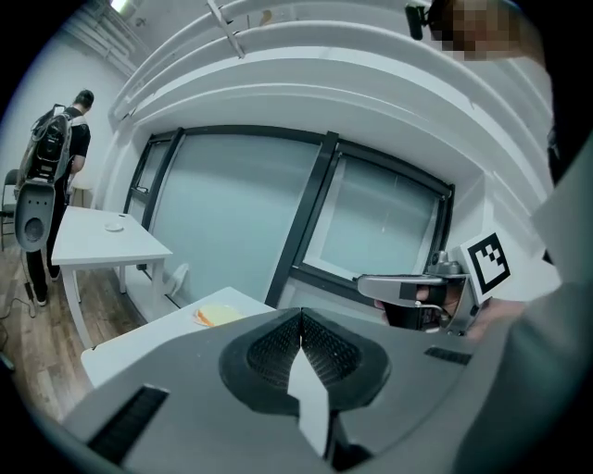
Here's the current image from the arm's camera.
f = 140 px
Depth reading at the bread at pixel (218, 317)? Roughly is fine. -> Roughly 38 cm
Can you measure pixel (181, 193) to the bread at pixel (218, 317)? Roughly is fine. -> Roughly 130 cm
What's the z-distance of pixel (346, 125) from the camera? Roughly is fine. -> Roughly 65 cm
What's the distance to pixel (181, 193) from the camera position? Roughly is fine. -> Roughly 108 cm
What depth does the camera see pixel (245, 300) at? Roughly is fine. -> Roughly 55 cm
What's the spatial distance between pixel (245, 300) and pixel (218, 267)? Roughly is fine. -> Roughly 56 cm
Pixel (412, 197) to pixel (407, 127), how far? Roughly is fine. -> Roughly 45 cm
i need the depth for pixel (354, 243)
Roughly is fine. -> Roughly 82 cm
